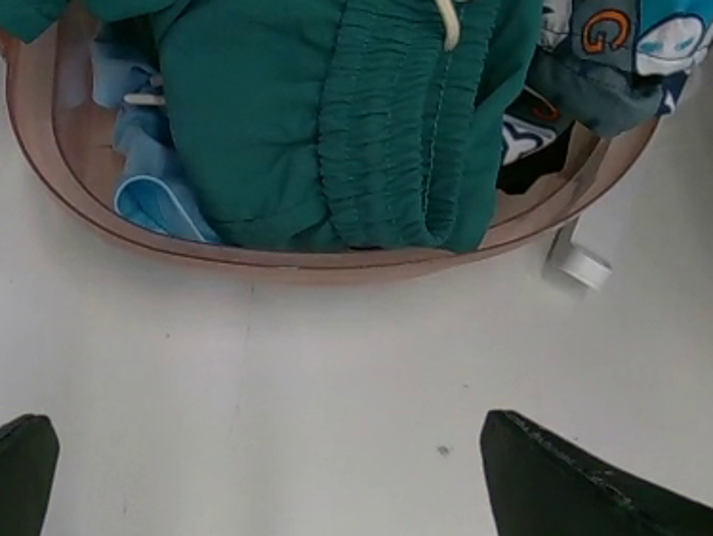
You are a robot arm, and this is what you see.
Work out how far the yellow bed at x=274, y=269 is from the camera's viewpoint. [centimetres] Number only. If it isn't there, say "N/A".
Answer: N/A
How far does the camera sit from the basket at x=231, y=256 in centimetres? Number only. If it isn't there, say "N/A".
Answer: 32.2
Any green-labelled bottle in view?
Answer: No.
